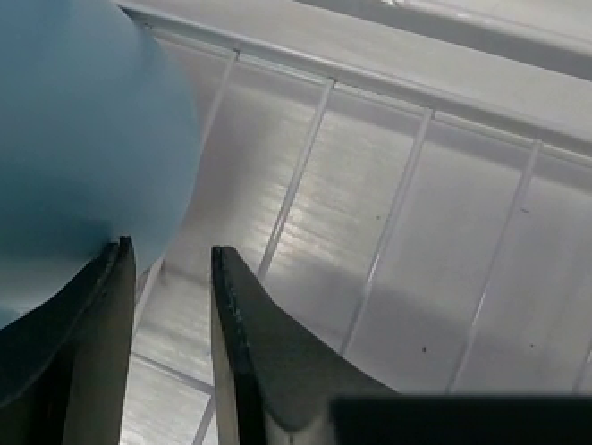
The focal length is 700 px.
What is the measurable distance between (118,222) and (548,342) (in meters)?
0.136

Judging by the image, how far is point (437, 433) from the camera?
0.112ft

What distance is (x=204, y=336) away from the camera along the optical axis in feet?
0.753

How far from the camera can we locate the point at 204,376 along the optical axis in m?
0.229

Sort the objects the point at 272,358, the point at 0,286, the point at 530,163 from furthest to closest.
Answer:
the point at 530,163
the point at 0,286
the point at 272,358

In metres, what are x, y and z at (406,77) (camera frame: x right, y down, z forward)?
(0.035, -0.046, 0.227)

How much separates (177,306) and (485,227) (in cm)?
10.0

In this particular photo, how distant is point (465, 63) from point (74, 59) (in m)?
0.141

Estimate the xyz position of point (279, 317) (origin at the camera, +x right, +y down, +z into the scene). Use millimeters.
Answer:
(-3, 14, 105)

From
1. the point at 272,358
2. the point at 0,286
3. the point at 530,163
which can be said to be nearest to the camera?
the point at 272,358

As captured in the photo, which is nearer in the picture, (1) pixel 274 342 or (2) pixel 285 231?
(1) pixel 274 342

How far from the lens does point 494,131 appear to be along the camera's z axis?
8.81 inches

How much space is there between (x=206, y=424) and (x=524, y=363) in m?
0.099

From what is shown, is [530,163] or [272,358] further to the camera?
[530,163]

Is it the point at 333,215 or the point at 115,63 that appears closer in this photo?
the point at 115,63

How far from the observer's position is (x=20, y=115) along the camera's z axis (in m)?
0.109

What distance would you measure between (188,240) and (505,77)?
11.2 cm

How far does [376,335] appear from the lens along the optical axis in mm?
225

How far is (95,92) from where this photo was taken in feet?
0.424

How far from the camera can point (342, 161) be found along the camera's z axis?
22.8 centimetres

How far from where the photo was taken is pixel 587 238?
220 mm

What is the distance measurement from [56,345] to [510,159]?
0.169m

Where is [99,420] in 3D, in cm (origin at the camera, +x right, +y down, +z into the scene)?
(-3.3, 3.3, 11.5)
